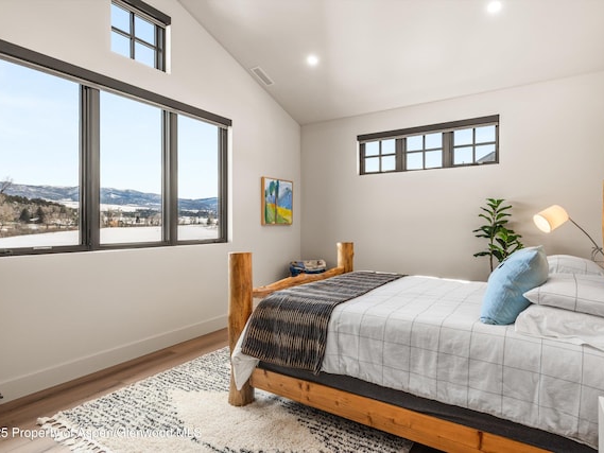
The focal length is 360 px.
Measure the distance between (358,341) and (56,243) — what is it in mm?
2374

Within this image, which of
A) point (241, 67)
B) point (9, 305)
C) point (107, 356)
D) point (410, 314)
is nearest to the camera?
point (410, 314)

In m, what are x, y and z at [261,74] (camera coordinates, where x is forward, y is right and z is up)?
(4.48, -0.49, 1.87)

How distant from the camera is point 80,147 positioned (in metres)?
2.93

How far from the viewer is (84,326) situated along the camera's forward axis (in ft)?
9.31

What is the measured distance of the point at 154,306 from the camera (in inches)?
133

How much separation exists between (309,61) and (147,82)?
1796mm

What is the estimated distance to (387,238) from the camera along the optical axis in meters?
4.71

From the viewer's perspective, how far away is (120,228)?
3224 millimetres

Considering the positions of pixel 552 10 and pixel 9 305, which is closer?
pixel 9 305

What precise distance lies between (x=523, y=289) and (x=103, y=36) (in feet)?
11.4

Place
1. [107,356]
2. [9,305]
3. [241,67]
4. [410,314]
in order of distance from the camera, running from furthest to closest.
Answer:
[241,67] → [107,356] → [9,305] → [410,314]

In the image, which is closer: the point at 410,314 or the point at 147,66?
the point at 410,314

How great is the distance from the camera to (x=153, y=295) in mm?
3373

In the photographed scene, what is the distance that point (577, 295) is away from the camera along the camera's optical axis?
1.54 metres

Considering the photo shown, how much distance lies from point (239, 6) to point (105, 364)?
347cm

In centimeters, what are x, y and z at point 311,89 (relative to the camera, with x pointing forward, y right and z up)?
(464, 13, 175)

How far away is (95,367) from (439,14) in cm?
420

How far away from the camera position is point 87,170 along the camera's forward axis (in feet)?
9.68

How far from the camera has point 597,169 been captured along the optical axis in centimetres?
353

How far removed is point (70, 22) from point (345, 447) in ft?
11.3

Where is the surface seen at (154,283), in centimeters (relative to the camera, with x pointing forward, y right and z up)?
(339, -136, -53)

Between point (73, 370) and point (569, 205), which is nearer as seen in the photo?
point (73, 370)
